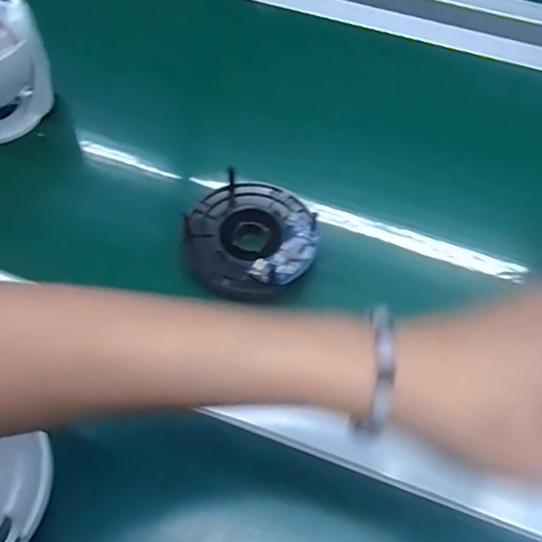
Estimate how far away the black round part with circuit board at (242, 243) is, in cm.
39.7
